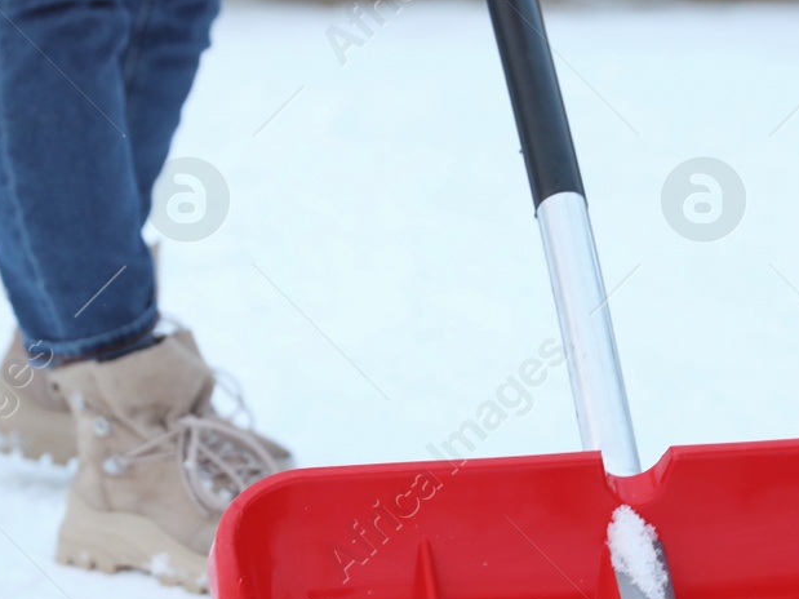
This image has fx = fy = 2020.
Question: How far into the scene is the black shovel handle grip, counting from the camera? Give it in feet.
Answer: 4.1 feet

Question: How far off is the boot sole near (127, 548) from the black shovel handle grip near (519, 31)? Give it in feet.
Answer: 1.5 feet

